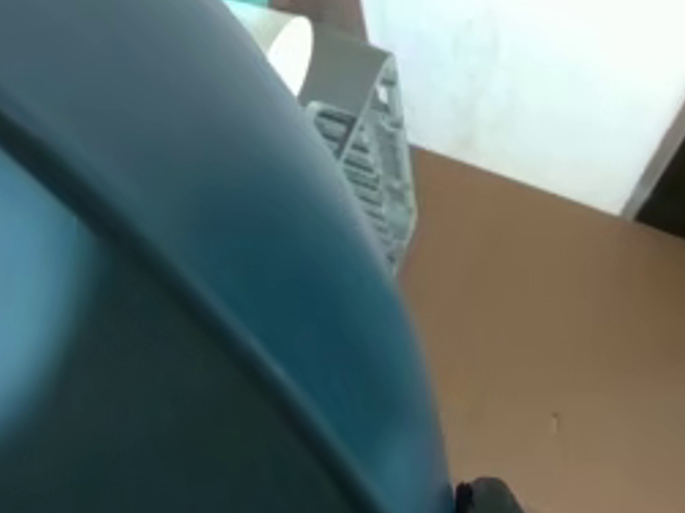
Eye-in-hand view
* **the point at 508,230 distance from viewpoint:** 123.8 centimeters
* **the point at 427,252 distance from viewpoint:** 123.5 centimeters
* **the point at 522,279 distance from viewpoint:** 121.9 centimeters
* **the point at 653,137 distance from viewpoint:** 98.3 centimeters
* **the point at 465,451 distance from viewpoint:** 116.1 centimeters
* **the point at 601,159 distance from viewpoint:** 109.0 centimeters
